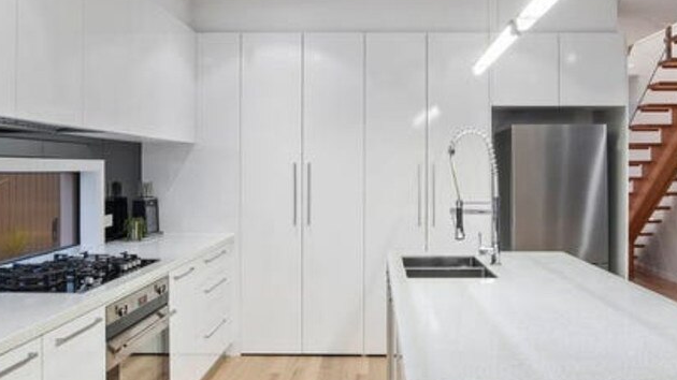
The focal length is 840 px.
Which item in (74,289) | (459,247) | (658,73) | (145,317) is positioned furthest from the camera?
(658,73)

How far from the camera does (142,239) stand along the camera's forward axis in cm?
524

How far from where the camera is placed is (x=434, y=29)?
585cm

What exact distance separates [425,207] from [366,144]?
0.58 m

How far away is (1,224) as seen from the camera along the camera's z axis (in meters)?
3.76

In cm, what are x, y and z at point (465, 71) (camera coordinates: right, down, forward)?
(86, -79, 566)

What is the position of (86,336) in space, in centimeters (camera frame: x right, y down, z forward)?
(-85, 50, 283)

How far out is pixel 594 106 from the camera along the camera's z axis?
224 inches

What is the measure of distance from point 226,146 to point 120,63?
163cm

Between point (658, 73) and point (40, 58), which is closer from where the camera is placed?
point (40, 58)

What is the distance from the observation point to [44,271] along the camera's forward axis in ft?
10.9

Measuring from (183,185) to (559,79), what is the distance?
2.63 m

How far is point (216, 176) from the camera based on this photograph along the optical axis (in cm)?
573

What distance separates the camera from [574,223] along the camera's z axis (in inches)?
222

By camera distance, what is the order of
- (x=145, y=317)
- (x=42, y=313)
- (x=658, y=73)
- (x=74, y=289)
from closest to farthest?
(x=42, y=313) < (x=74, y=289) < (x=145, y=317) < (x=658, y=73)

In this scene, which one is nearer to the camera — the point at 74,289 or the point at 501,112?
the point at 74,289

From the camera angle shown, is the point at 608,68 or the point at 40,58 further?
the point at 608,68

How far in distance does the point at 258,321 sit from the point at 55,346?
320cm

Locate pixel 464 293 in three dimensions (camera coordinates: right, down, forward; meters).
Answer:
(0.44, 0.36, 2.85)

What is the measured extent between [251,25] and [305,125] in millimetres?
801

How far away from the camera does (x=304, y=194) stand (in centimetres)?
569

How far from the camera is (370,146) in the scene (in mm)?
5684

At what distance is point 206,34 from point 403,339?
161 inches
